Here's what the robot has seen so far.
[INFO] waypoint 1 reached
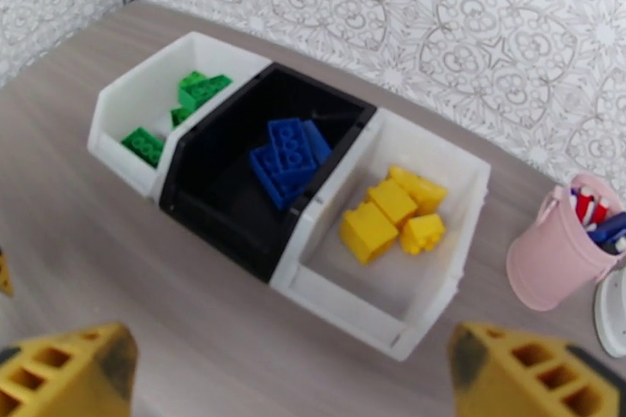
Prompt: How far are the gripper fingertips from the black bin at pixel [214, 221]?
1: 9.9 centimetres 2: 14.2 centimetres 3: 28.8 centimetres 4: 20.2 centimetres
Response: 4

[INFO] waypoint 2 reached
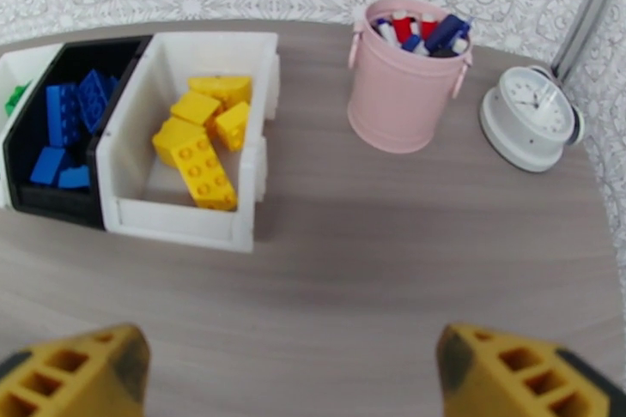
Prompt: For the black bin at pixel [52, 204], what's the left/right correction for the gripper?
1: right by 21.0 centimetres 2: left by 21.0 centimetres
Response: 2

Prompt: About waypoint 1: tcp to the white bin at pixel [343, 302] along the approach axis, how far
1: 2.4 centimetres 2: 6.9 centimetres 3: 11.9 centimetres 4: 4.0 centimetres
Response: 3

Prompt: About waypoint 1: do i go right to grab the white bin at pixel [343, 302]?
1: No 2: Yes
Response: 2

